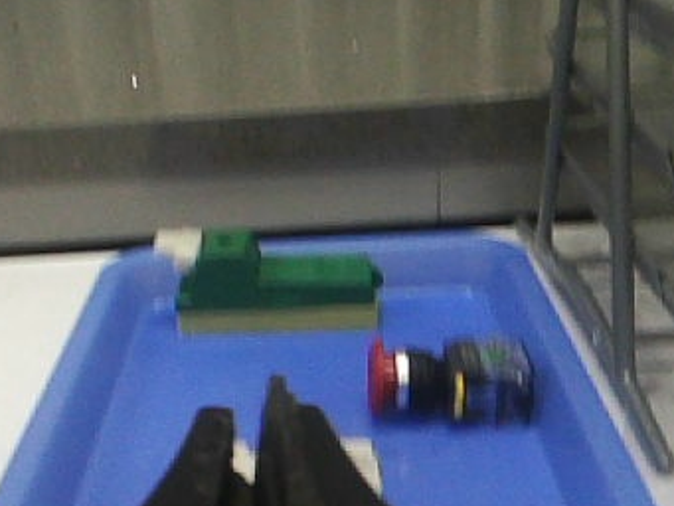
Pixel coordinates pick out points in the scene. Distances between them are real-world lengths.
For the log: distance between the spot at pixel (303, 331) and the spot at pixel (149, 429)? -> approx. 0.125m
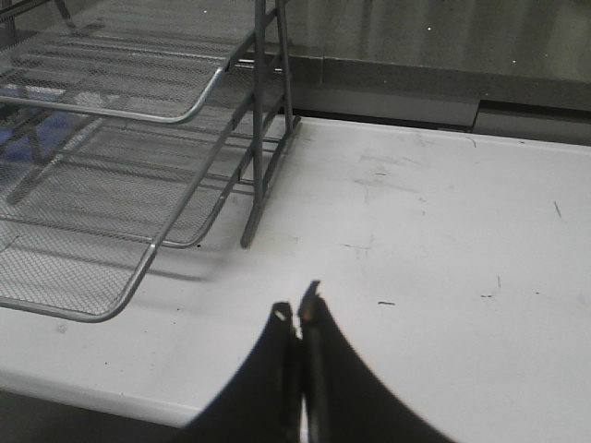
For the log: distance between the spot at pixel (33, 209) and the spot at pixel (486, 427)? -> approx. 0.494m
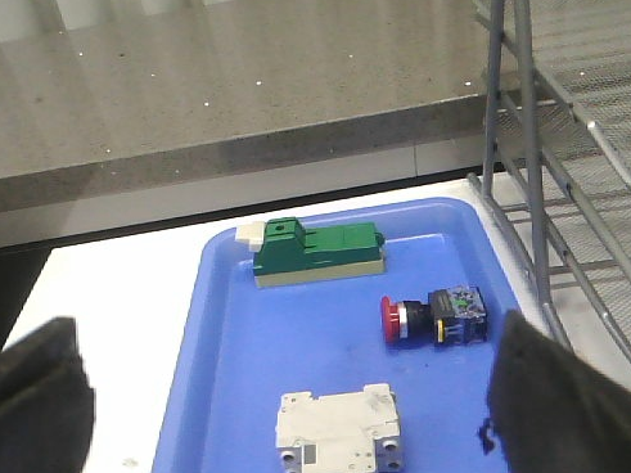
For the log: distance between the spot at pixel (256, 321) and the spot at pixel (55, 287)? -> approx. 0.239m
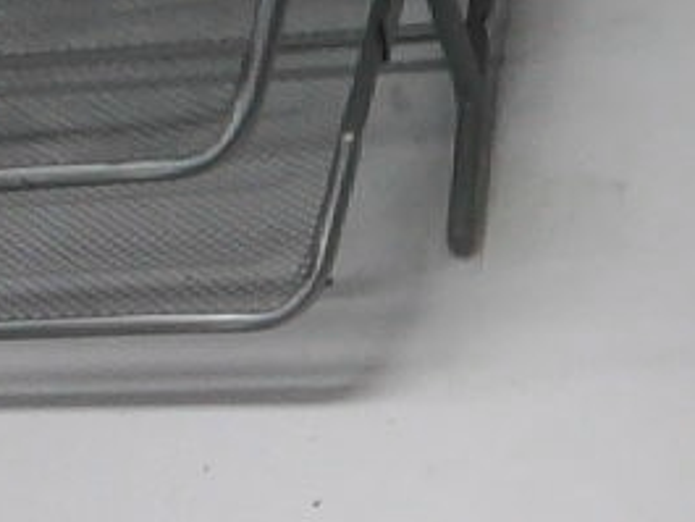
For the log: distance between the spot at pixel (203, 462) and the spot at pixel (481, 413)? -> approx. 0.090m
